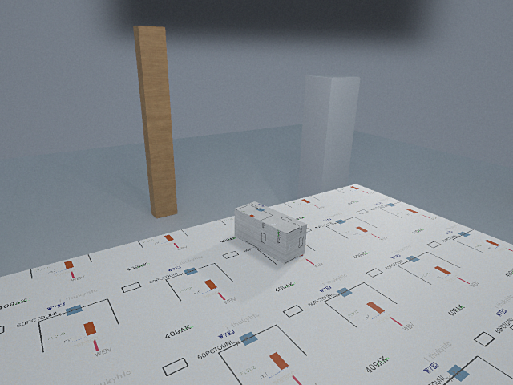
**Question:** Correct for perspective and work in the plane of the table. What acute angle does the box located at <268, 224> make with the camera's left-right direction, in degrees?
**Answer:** 47

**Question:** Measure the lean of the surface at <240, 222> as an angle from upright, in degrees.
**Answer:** 0

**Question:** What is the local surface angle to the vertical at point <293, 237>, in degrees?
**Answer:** 0

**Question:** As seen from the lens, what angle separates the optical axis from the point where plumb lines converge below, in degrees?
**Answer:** 68

